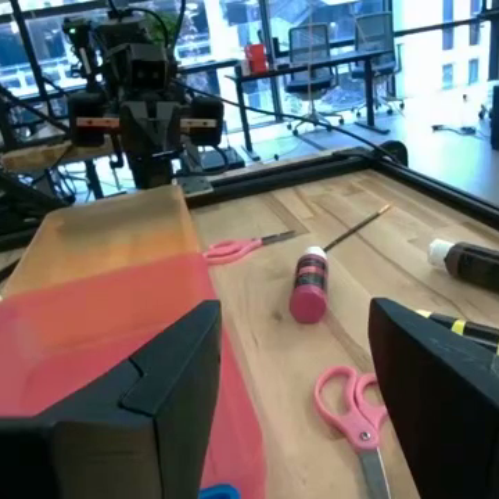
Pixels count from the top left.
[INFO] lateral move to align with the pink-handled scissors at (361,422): Right 5.3 centimeters.
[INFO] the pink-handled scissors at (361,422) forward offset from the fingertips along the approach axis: 13.7 centimeters.
